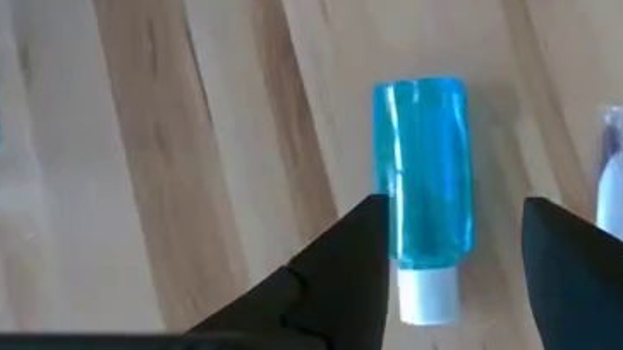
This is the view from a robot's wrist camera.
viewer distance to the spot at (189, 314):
25cm
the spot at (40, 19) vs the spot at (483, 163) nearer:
the spot at (483, 163)
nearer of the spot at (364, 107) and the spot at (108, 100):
the spot at (364, 107)
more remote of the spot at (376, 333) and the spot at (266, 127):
the spot at (266, 127)
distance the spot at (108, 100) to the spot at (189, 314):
10cm
